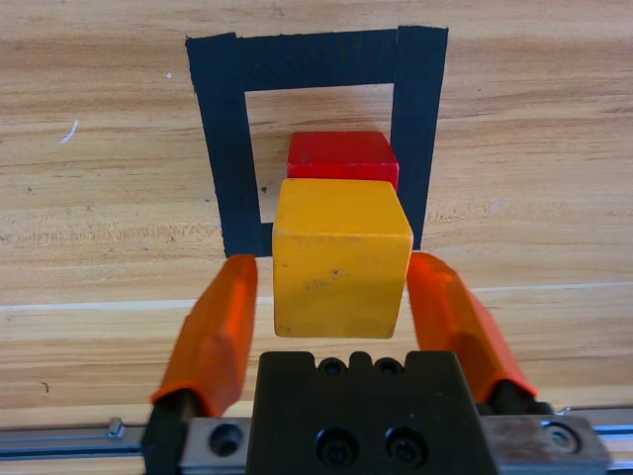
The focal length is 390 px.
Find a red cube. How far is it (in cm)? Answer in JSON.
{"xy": [341, 157], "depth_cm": 13.9}
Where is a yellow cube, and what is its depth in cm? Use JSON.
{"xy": [341, 257], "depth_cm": 10.9}
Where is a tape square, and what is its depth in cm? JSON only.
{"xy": [316, 59], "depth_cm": 15.4}
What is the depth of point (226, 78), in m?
0.16
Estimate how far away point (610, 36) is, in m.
0.15
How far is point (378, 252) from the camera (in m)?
0.11
